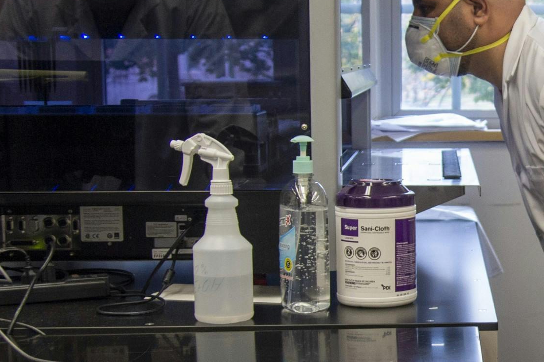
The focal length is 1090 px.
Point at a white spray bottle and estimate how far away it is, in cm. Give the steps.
Position in the image: (218, 241)
Edges: (204, 134), (230, 323)
Size in the image = √((230 − 204)² + (323 − 134)²) = 191 px
Real size ≈ 28.4 cm
Distance from the camera = focal length × real size ÷ size in the image = 1090 × 28.4 ÷ 191 = 162.1 cm
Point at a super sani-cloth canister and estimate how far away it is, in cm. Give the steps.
Position in the image: (376, 244)
Edges: (374, 180), (377, 306)
Size in the image = √((377 − 374)² + (306 − 180)²) = 126 px
Real size ≈ 19.1 cm
Distance from the camera = focal length × real size ÷ size in the image = 1090 × 19.1 ÷ 126 = 165.2 cm
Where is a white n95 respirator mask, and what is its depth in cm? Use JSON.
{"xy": [432, 42], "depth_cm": 224.8}
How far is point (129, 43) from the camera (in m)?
1.89
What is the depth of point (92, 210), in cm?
180.7
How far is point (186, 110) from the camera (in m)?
1.86
